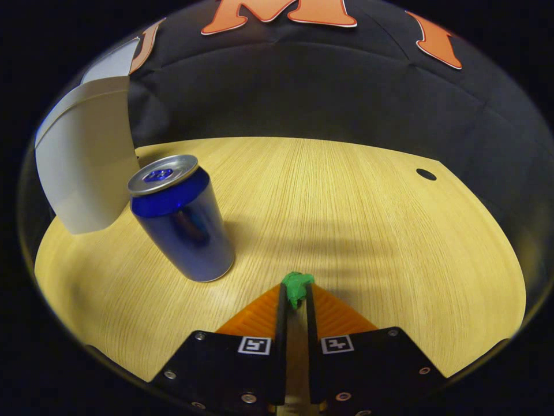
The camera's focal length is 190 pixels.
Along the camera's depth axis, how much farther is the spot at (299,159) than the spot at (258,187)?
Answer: 6.8cm
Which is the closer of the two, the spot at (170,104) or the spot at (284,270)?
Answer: the spot at (284,270)
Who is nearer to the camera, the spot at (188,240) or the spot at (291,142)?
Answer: the spot at (188,240)
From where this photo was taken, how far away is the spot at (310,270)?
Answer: 16.1cm
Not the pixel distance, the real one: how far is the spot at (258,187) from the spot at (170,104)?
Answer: 41.3cm
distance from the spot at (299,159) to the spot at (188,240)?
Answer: 27.6cm
